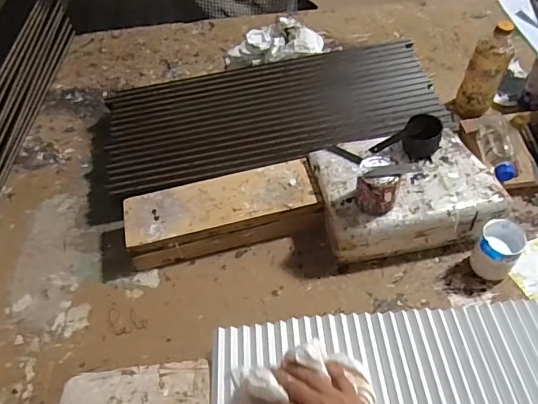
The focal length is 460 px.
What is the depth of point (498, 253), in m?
0.690
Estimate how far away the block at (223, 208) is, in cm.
80.4
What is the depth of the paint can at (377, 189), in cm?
70.1
